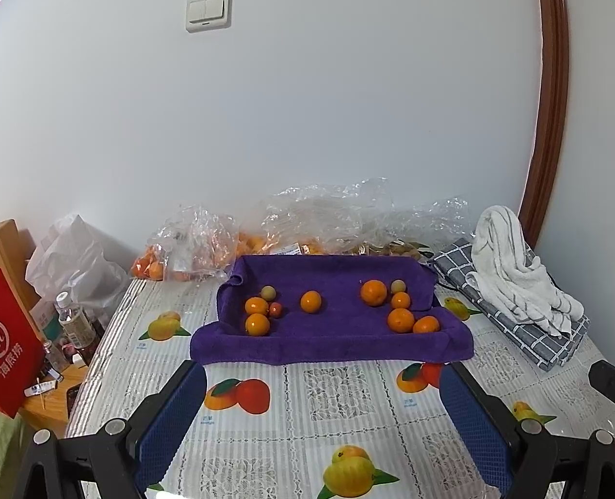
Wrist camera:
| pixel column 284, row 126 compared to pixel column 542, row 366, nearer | pixel column 542, row 366 |
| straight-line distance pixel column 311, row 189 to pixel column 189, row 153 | 10.5 inches |
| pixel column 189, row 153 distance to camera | 22.4 inches |
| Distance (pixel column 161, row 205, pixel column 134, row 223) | 3.6 inches |
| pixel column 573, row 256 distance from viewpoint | 20.1 inches |
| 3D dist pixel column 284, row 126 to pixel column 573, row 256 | 28.9 inches |
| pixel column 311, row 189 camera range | 22.9 inches |
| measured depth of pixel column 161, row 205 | 24.2 inches |
